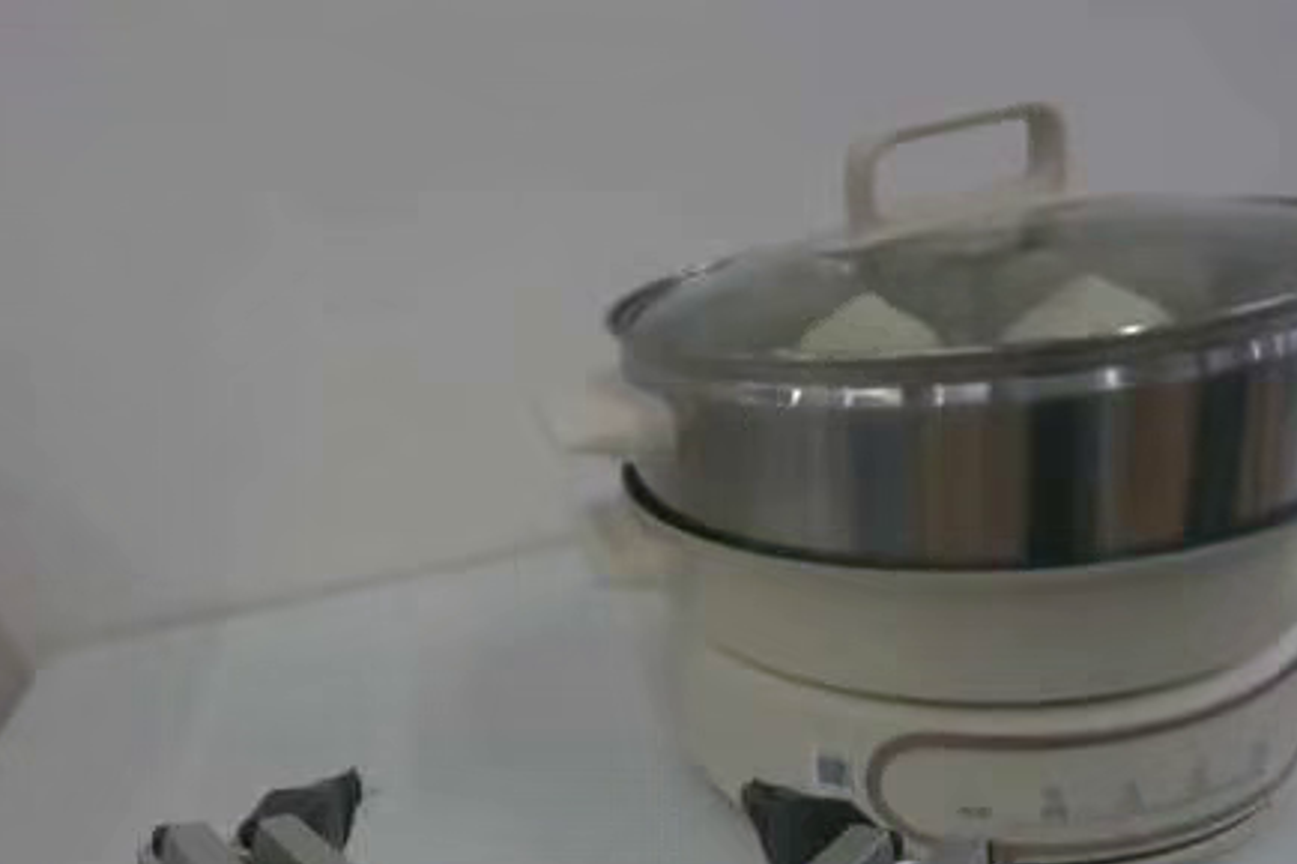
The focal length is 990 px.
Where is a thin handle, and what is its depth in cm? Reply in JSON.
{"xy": [1047, 168], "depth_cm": 67.5}
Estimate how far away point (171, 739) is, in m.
0.60
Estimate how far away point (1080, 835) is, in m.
0.35
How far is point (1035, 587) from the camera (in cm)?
31.5
